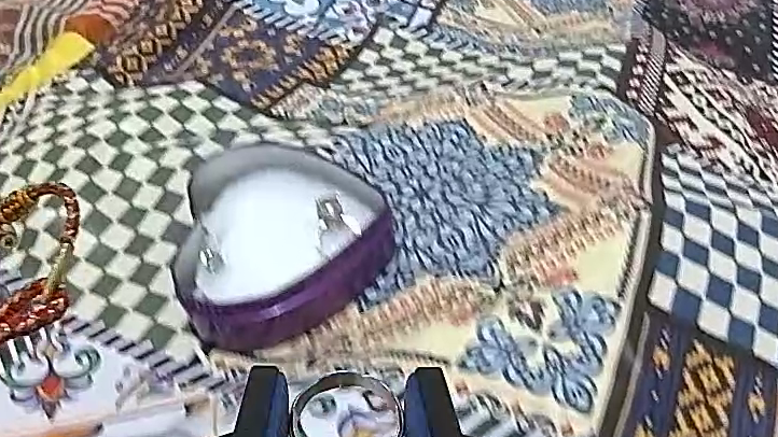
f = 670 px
**Question:** Hit the purple heart-shaped box seen at <258, 323> sideways toward the nearest side edge of the frame. Which way is that, right or left?
**Answer:** left

**Question:** If the robot turned its wrist camera as little as possible so that the purple heart-shaped box seen at <258, 323> ended up dead centre, would it turn left or right?
**Answer:** left

